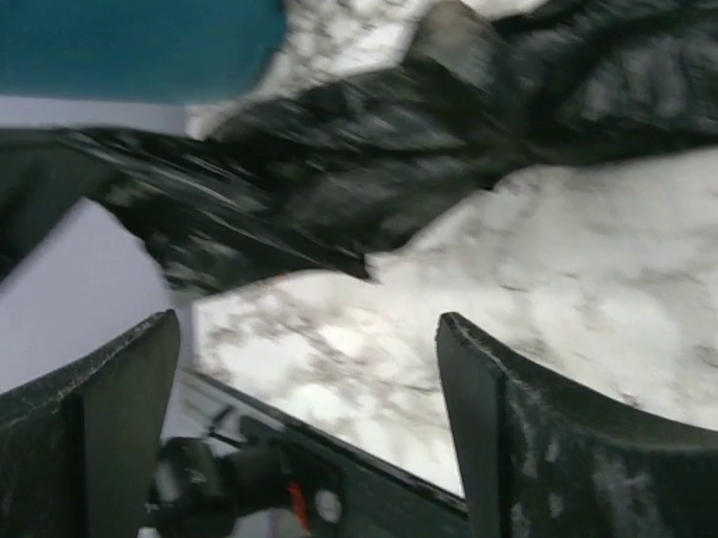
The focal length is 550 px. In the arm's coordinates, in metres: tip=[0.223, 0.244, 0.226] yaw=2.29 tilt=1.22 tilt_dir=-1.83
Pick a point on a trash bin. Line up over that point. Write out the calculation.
Trash bin: pixel (69, 6)
Spot straight below the gripper: (678, 297)
Gap right in the picture: about -0.316 m
Gap up in the picture: about 0.216 m
Picture right, in the arm's axes = (cos(yaw), sin(yaw)) = (cos(2.29), sin(2.29)) = (-0.659, 0.752)
Picture up, in the arm's axes = (-sin(yaw), cos(yaw)) = (-0.752, -0.659)
Move = gap right * picture right + gap up * picture up = -0.316 * (-0.659, 0.752) + 0.216 * (-0.752, -0.659) = (0.046, -0.380) m
New position = tip + move = (0.223, 0.244) + (0.046, -0.380) = (0.269, -0.136) m
Distance to move = sqrt(0.046^2 + (-0.380)^2) = 0.383 m
Already lined up (within 0.02 m)? 0.383 >= 0.02, so no
